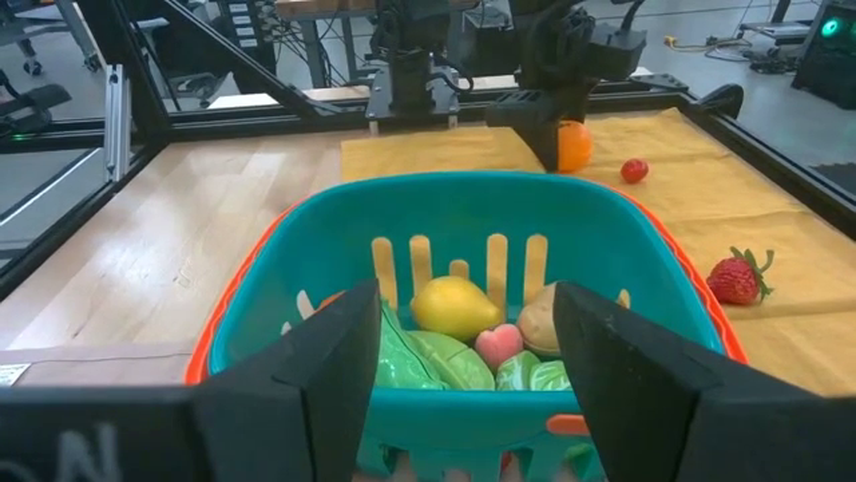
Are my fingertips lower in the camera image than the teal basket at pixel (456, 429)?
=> No.
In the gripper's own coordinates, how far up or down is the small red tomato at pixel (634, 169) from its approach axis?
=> 1.3 in down.
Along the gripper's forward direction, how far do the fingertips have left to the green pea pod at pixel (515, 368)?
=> 3.9 in.
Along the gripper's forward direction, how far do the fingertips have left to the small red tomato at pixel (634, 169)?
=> 13.3 in.
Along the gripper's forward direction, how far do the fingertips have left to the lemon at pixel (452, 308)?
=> 5.7 in.
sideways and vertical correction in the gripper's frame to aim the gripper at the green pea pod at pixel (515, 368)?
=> 1.5 in right, 3.6 in down.
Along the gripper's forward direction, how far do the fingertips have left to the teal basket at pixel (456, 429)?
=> 1.0 in.
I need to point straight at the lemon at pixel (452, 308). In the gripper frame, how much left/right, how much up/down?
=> 0.2 in right, 3.2 in down.
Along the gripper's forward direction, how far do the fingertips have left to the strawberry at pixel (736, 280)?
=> 7.0 in.
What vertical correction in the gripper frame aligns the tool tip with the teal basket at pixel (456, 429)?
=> 2.4 in down.
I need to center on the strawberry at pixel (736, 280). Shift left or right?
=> Right.
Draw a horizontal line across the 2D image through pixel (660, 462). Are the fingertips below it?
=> No.
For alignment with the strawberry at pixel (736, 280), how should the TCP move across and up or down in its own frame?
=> 8.1 in right, 3.1 in down.
